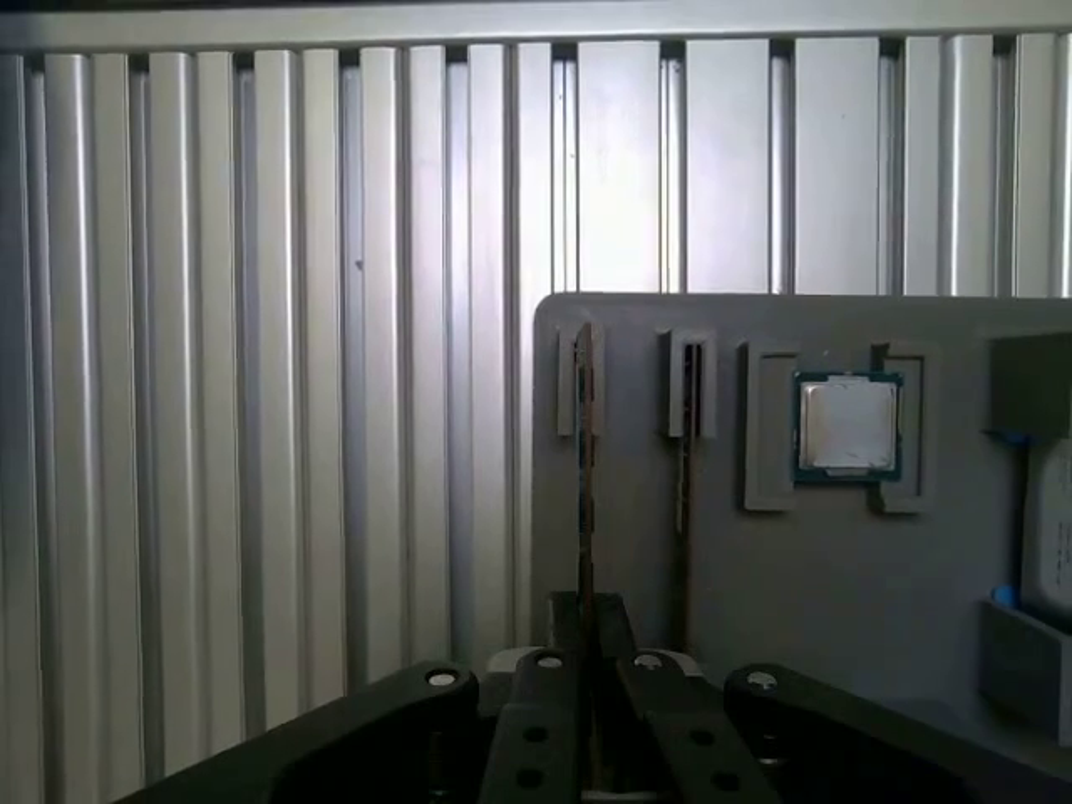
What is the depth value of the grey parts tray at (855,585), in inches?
9
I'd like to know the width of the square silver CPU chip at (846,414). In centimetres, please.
3
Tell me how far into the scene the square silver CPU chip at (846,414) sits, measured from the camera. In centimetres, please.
22
